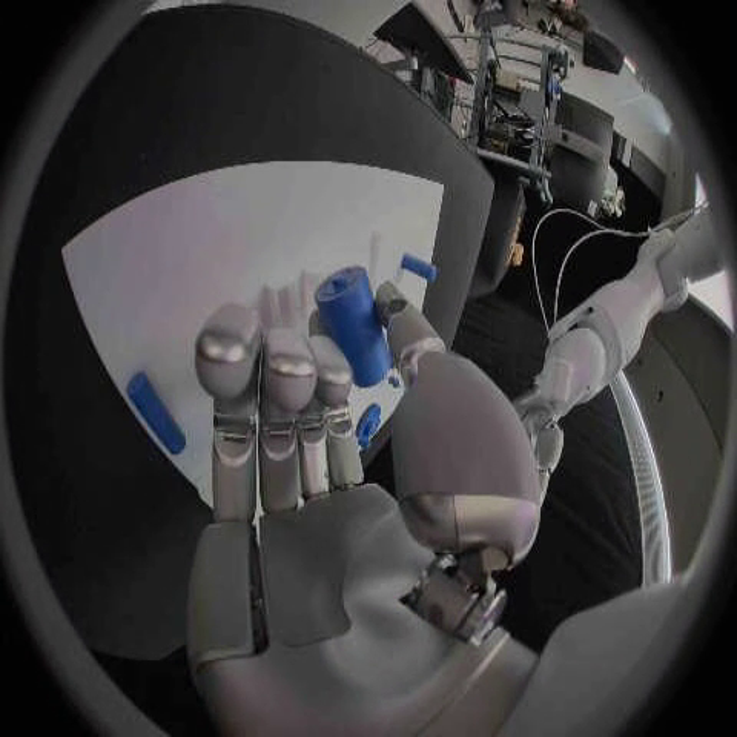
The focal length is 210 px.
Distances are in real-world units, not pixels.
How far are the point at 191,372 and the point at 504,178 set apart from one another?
5.201 feet

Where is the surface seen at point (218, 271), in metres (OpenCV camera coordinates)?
(-0.087, -0.047, 0.102)

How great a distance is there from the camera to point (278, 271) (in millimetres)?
133

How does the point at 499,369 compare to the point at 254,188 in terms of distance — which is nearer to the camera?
the point at 254,188

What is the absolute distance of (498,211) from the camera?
101.8 centimetres

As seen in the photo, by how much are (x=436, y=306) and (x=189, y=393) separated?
17.53 inches

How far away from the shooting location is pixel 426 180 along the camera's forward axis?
21.4cm

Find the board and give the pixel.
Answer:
[171, 294]

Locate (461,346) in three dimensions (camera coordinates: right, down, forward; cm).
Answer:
(82.6, -14.5, 160.6)

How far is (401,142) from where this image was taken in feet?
0.531

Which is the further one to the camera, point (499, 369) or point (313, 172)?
point (499, 369)

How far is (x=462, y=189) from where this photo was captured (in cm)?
30.5

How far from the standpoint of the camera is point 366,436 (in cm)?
35.1

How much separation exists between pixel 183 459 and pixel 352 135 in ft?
0.825

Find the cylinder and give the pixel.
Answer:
[355, 324]

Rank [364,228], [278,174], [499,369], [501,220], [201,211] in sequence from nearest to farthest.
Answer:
[201,211] < [278,174] < [364,228] < [501,220] < [499,369]

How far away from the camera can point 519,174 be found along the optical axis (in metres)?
0.828

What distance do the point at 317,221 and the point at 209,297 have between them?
88 millimetres

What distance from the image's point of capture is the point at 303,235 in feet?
0.445
